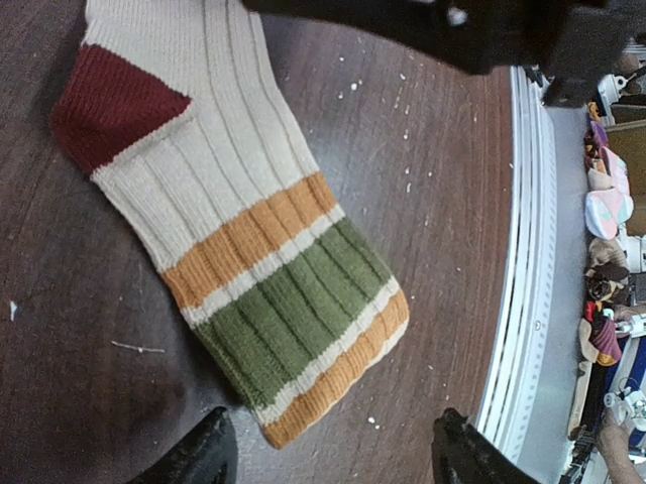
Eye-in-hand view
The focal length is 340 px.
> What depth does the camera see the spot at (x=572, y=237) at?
It's roughly 40.5 centimetres from the lens.
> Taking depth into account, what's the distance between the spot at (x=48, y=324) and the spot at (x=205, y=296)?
It comes to 5.4 centimetres.
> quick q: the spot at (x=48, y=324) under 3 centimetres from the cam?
No
